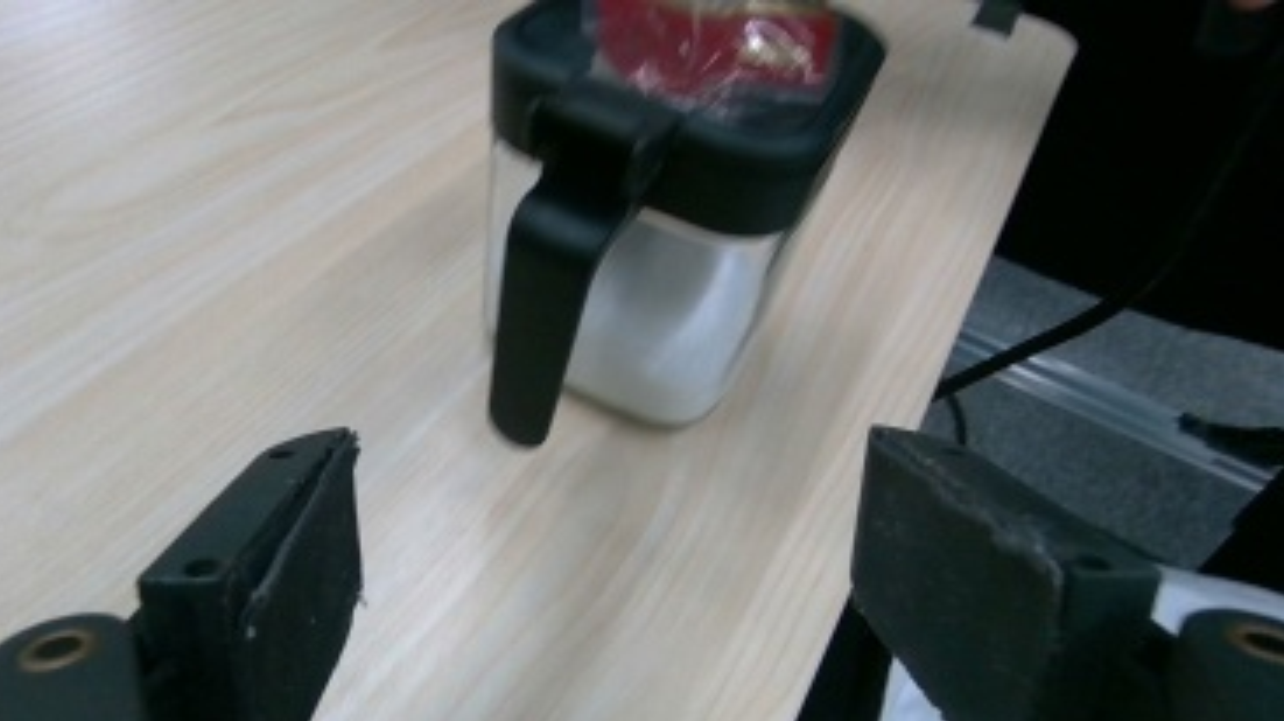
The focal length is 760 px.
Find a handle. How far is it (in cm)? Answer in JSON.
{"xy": [596, 131], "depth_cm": 13.6}
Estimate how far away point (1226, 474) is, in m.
0.944
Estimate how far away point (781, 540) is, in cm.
19.2
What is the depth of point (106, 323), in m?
0.214
